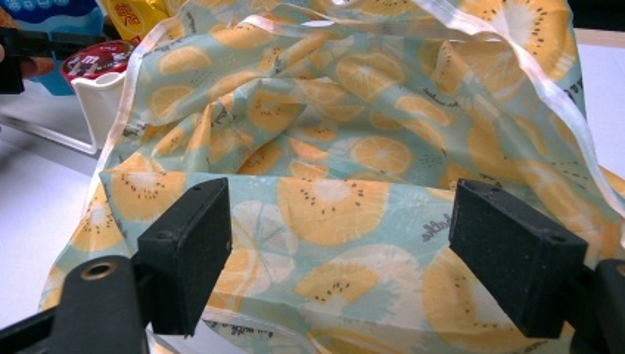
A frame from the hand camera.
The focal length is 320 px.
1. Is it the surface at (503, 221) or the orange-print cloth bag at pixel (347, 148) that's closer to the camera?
surface at (503, 221)
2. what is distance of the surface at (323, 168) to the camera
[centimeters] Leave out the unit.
26
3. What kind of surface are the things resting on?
They are on a plain white, table-like surface.
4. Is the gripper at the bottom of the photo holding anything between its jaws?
No, its jaws look open and empty
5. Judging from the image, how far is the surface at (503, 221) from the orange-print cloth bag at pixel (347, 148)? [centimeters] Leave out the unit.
20
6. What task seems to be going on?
Probably packing items into a fruit-print bag
